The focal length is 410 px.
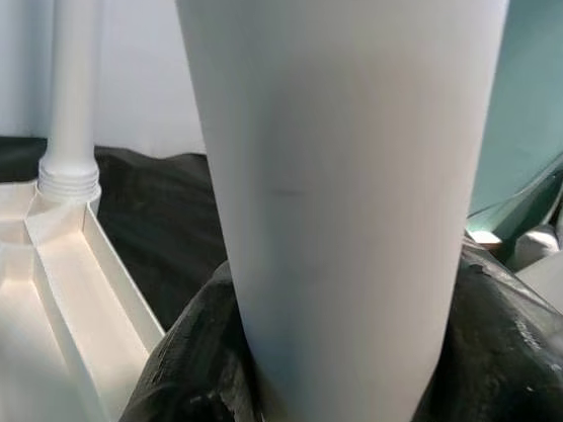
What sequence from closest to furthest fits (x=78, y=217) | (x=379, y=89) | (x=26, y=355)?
(x=379, y=89) < (x=26, y=355) < (x=78, y=217)

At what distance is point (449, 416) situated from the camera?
61 mm

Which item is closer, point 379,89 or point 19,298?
point 379,89

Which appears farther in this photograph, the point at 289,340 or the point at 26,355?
the point at 26,355

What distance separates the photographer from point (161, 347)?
0.06m

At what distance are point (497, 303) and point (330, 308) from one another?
26 millimetres

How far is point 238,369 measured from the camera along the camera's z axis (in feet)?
0.20

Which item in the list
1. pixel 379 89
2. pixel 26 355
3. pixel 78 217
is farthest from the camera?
pixel 78 217

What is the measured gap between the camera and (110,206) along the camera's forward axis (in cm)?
46.4

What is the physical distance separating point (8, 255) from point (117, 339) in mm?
116

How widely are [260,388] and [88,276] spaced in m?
0.34

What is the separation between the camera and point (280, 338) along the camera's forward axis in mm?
59

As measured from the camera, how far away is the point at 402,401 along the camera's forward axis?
0.198 ft

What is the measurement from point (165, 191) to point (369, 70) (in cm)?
51.4

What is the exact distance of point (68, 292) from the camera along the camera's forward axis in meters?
0.34

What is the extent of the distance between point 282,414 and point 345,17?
5.8 cm

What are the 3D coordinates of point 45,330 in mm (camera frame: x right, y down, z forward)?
(-173, 88, 304)

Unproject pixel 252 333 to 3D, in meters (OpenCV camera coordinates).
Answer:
(-0.004, 0.019, 0.062)

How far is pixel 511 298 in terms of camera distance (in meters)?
0.06

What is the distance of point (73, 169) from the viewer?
1.326ft

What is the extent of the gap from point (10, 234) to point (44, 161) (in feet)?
0.29

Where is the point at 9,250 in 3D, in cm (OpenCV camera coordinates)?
(-22.0, 3.2, 33.8)

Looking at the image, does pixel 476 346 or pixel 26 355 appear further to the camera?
pixel 26 355
